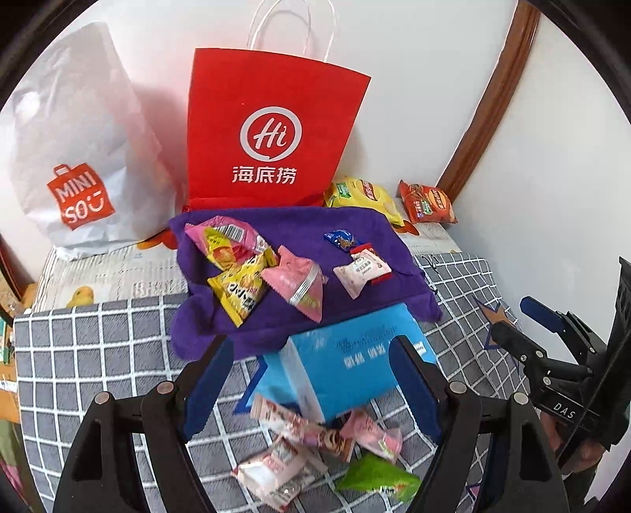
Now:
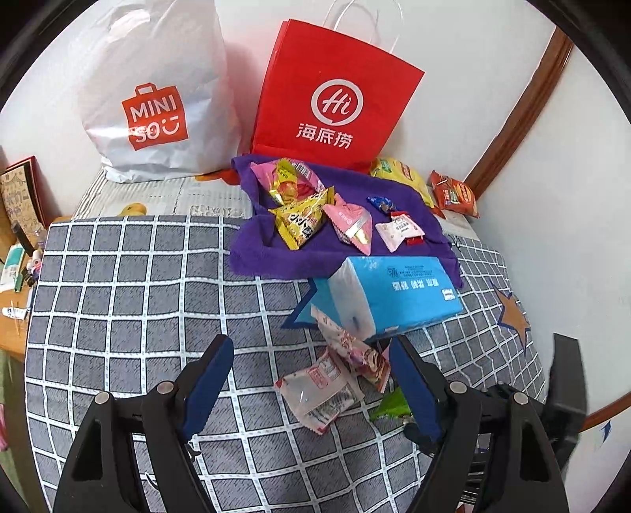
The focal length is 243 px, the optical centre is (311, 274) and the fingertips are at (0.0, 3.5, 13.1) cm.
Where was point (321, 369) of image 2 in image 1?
[274, 457]
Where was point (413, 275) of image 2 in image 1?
[371, 341]
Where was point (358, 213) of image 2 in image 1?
[305, 270]
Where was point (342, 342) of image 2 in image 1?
[292, 431]
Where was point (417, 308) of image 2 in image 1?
[375, 381]
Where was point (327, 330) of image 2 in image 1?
[270, 425]
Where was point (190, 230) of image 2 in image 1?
[133, 317]
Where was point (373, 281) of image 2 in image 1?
[320, 363]
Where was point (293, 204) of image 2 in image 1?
[231, 271]
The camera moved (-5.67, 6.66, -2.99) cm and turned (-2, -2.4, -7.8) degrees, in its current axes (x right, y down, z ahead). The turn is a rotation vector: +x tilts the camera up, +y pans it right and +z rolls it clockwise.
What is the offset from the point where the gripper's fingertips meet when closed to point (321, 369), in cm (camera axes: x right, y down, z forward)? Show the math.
Match in image 1: (274, 457)
Lens distortion: too large to triangulate
Depth by eye ≈ 21.0 cm
Right of the camera ≈ 0.9 cm
Down from the camera ≈ 8.7 cm
From the fingertips = (right, down, depth) − fingertips = (0.9, 8.7, 21.0) − (0.0, 3.5, 13.1) = (0.9, 5.2, 7.9) cm
Is that point where the fingertips would close? no
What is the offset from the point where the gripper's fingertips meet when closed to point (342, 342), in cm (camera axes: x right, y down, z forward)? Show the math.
Match in image 1: (292, 431)
Lens distortion: too large to triangulate
Depth by eye ≈ 21.8 cm
Right of the camera ≈ 3.0 cm
Down from the camera ≈ 6.3 cm
From the fingertips = (right, down, depth) − fingertips = (3.0, 6.3, 21.8) − (0.0, 3.5, 13.1) = (3.0, 2.8, 8.7) cm
Is that point where the fingertips would close? no
